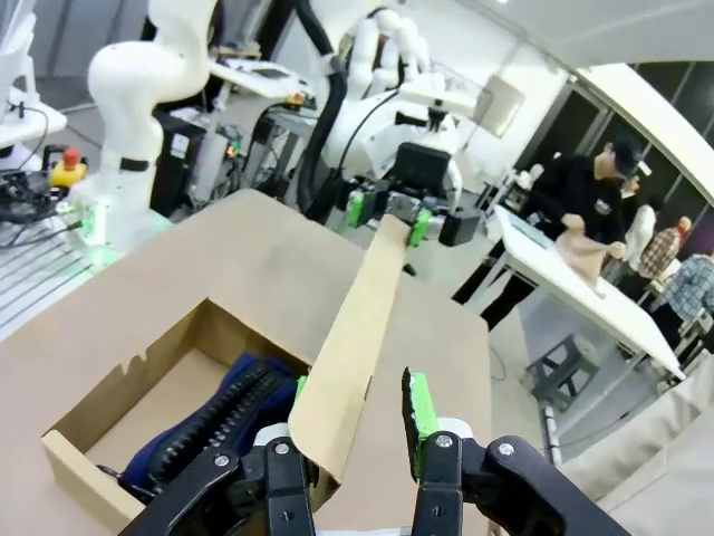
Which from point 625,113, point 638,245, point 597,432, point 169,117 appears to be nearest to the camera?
point 169,117

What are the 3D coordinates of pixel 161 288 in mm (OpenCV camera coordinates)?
(-262, 6, 504)

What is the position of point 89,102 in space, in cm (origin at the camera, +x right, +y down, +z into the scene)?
(-237.1, -161.8, 281.6)

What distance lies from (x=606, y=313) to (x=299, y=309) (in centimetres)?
134.8

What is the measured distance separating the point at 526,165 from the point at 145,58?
6171 millimetres

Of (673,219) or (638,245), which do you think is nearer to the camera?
(638,245)

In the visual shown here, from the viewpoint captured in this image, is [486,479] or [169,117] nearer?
[486,479]

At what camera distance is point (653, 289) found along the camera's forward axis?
4.348 m

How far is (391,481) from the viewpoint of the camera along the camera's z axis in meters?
0.429

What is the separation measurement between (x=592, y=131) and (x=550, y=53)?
1.368 m

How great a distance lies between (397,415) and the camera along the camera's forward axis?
1.704 ft

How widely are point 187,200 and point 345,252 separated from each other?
1596 mm

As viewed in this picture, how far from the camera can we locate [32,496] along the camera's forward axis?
232 millimetres

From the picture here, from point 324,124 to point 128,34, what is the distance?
12.842ft

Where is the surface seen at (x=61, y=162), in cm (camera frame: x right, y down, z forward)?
(-67.1, -27.7, 72.7)

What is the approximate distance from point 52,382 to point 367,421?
14.52 inches

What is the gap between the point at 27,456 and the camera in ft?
0.837

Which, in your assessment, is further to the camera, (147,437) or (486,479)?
(147,437)

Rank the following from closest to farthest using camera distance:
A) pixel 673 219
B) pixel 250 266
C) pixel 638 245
pixel 250 266, pixel 638 245, pixel 673 219

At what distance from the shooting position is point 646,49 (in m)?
2.438

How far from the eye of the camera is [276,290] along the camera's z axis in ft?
2.019

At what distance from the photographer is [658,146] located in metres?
5.034

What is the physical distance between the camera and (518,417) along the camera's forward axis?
6.757 feet
